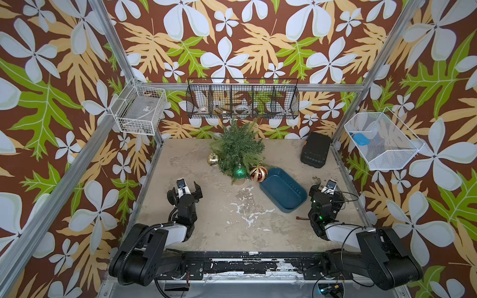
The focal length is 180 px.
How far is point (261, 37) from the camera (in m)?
0.79
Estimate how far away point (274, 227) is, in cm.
87.5
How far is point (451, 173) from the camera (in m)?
0.57
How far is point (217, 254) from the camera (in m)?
0.81
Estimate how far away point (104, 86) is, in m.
0.75
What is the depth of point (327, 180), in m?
1.04
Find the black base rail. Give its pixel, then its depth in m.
(198, 265), 0.763 m
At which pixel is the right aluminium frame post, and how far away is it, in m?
(406, 16), 0.716 m
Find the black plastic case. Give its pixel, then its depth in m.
(315, 148), 1.150 m
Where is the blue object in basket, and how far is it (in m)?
(360, 139), 0.877 m
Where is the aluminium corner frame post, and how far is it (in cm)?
(101, 128), 70.7 cm
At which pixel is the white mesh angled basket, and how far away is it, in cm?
(392, 144), 79.5 cm
